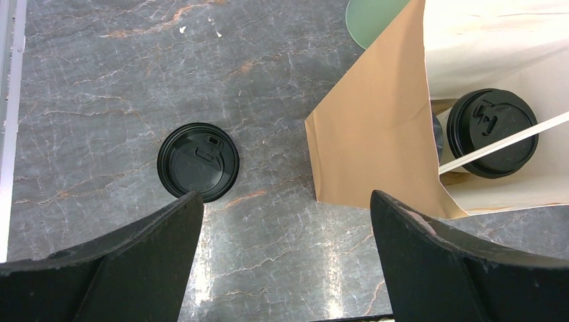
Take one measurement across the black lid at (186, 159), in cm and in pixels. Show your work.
True size ≈ 9.2 cm
Endpoints: (158, 155), (238, 168)
Size in the image = √((238 − 158)² + (168 − 155)²) = 81 px
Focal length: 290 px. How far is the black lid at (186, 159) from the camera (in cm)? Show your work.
Distance from the camera = focal length × true size ÷ size in the image = 290 × 9.2 ÷ 81 = 32.9 cm
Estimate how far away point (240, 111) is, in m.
0.382
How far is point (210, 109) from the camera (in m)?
0.376
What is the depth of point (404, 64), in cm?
15.1
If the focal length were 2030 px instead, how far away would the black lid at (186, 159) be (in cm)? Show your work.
Distance from the camera = focal length × true size ÷ size in the image = 2030 × 9.2 ÷ 81 = 230.6 cm
